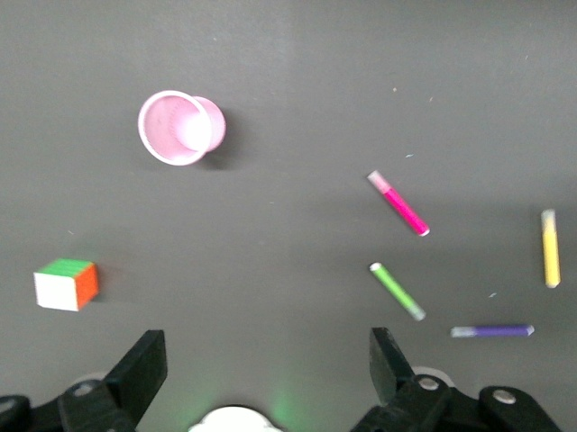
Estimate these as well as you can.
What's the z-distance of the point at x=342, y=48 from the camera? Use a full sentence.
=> The distance between the lens and the point at x=342, y=48 is 48.2 cm.
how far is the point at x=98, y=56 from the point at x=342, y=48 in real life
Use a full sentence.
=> Going straight from the point at x=342, y=48 to the point at x=98, y=56 covers 34.9 cm.
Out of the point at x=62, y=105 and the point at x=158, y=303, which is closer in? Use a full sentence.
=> Of the two, the point at x=62, y=105 and the point at x=158, y=303, the one nearest the camera is the point at x=62, y=105.
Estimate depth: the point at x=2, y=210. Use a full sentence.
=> The point at x=2, y=210 sits 57.9 cm from the camera.
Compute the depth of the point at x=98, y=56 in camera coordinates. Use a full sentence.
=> The point at x=98, y=56 appears at a camera distance of 49.9 cm.
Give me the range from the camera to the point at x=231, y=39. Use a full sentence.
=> In this image, the depth of the point at x=231, y=39 is roughly 48.5 cm.
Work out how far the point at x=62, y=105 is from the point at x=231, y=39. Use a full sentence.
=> The segment joining the point at x=62, y=105 and the point at x=231, y=39 has a length of 27.6 cm.
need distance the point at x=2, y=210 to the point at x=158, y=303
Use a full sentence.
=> The Euclidean distance from the point at x=2, y=210 to the point at x=158, y=303 measures 30.0 cm.
